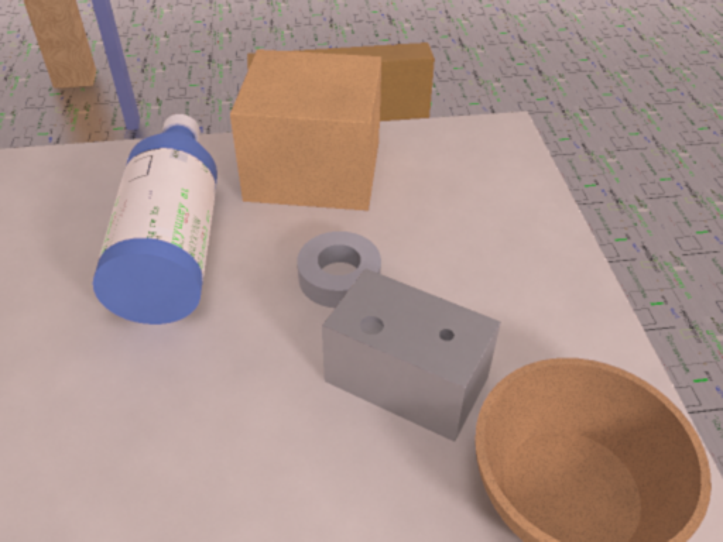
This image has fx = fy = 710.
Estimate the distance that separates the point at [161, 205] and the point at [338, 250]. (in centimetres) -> Around 13.3cm
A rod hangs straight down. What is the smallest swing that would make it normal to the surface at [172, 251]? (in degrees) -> Around 37 deg
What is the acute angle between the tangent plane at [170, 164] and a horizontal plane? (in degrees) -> Around 15 deg
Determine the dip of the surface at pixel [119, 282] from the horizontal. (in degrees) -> Around 90 deg
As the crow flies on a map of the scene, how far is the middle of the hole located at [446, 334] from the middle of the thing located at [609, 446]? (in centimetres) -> Around 10.1cm
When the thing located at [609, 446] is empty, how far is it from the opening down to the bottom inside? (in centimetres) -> Around 4.6cm
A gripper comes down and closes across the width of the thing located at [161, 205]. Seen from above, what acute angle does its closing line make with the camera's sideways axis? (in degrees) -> Around 4 deg
